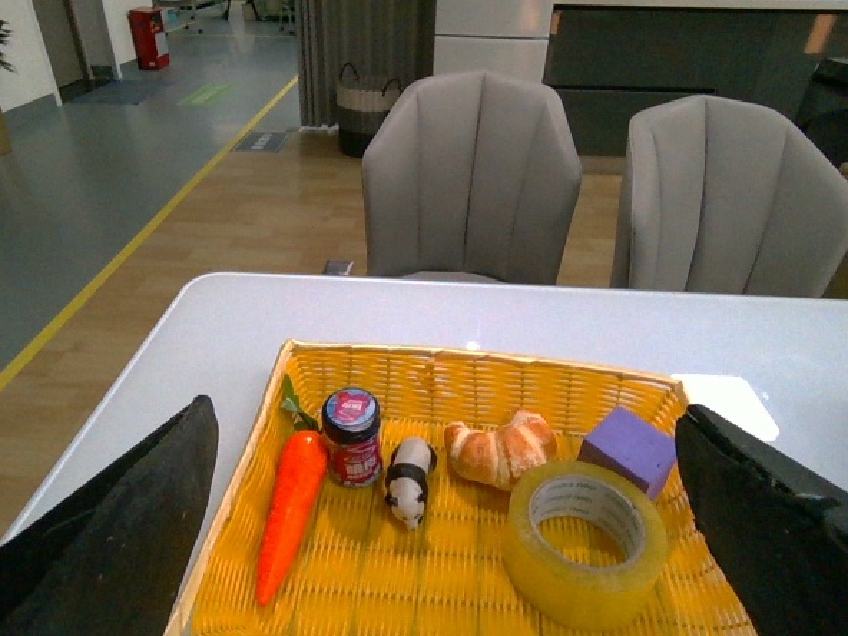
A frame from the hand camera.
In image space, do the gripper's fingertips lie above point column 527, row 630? yes
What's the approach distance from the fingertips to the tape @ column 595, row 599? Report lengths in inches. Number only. 5.7
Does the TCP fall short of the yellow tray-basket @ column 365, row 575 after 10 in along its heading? no
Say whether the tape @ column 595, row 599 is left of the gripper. no
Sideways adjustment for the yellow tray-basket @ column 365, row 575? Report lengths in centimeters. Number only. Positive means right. -2.5
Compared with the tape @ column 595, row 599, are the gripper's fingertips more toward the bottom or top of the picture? top
